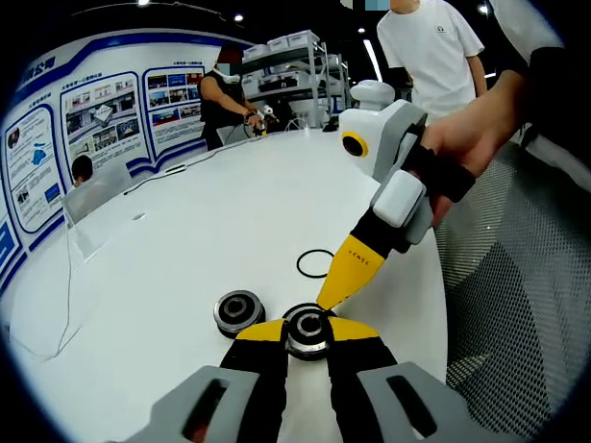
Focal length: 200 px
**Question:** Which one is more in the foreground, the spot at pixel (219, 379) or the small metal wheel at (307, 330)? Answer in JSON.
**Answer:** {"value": "spot at pixel (219, 379)"}

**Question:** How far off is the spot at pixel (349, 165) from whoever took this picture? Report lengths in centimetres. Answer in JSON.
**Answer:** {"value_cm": 52.0}

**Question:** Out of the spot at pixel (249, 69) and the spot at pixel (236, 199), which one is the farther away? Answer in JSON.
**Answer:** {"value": "spot at pixel (249, 69)"}

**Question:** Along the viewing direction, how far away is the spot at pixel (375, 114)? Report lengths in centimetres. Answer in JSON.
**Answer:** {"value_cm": 13.8}

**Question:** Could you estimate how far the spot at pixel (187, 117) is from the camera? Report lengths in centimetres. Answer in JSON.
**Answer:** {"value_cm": 212.1}

